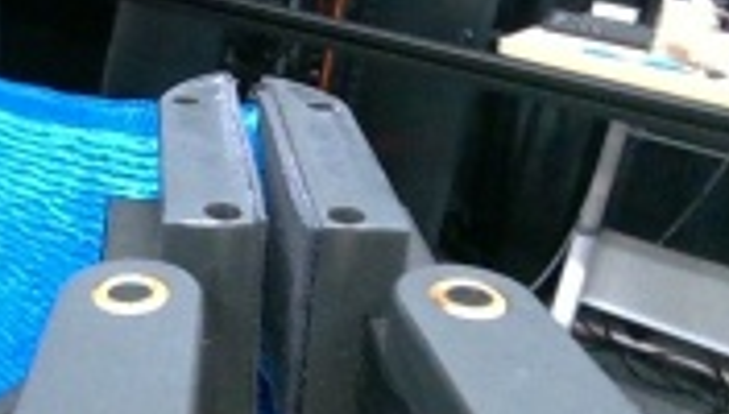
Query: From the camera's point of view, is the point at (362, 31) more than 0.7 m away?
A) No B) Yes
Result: B
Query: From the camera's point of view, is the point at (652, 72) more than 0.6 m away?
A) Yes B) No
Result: A
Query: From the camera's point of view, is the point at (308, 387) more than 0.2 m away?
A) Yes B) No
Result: B
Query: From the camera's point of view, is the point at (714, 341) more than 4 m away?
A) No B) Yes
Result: A
